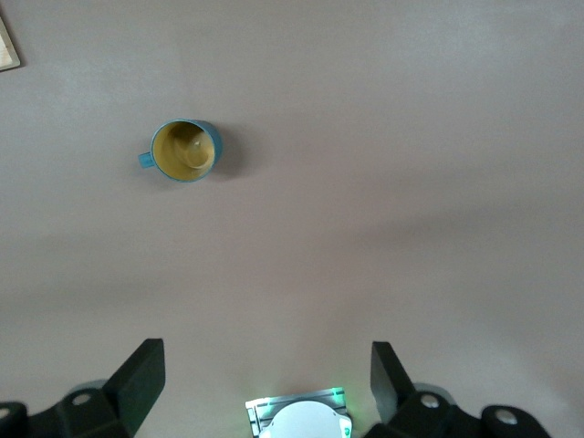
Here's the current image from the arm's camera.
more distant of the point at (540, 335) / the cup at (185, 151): The point at (540, 335)
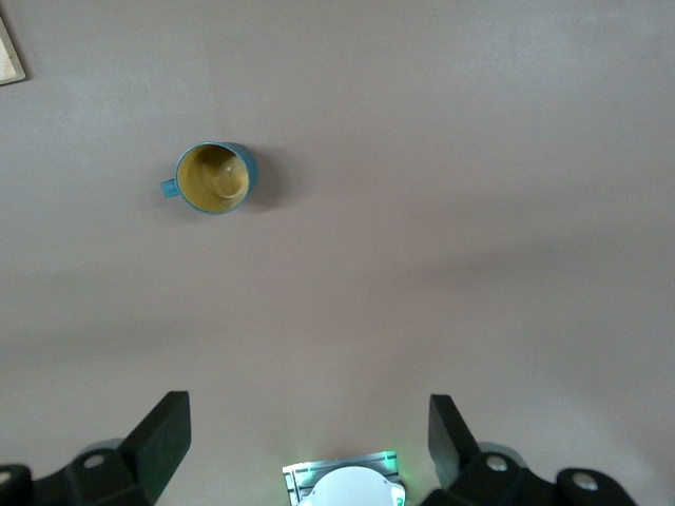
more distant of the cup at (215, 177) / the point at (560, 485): The cup at (215, 177)
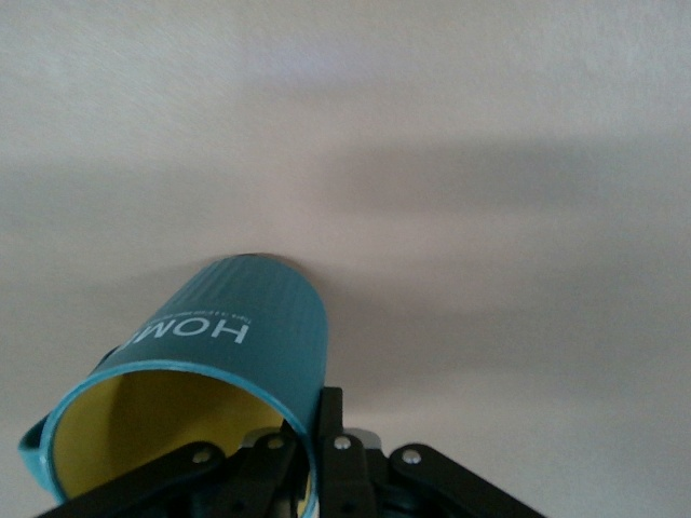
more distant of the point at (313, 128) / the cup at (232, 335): The point at (313, 128)
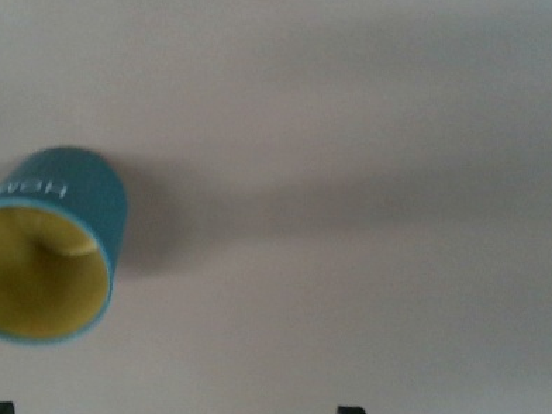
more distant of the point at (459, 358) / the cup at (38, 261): The point at (459, 358)
